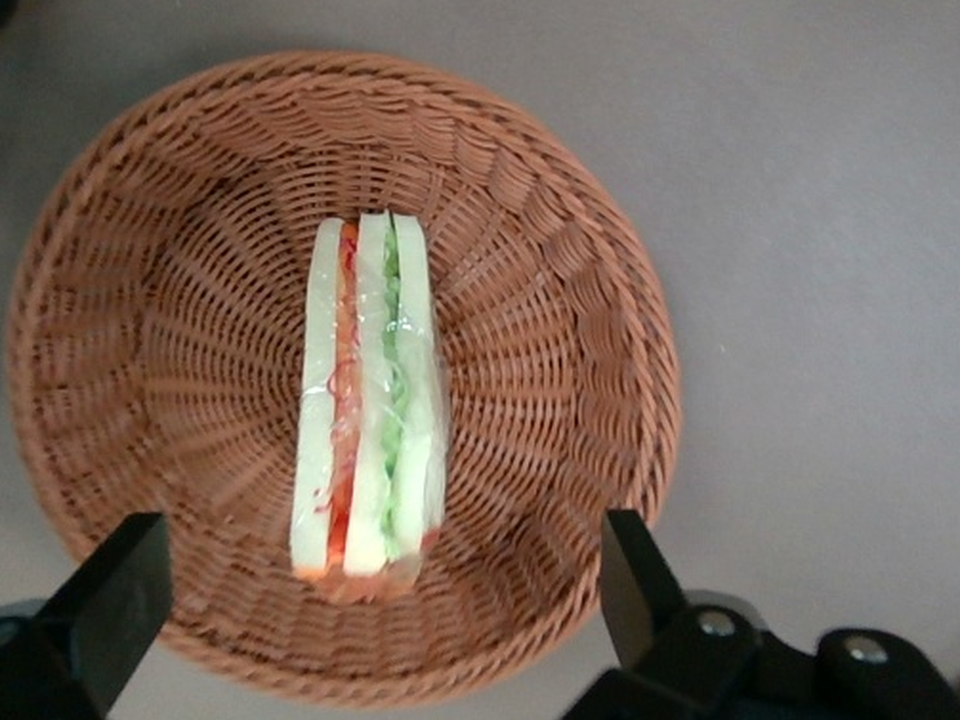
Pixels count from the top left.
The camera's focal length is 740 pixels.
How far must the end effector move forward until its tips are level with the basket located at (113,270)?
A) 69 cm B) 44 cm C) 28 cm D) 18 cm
D
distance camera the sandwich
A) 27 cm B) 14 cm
A
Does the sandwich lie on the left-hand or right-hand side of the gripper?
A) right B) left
B
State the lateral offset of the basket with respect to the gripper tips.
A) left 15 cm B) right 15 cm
A
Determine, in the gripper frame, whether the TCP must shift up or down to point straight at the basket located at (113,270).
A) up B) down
A
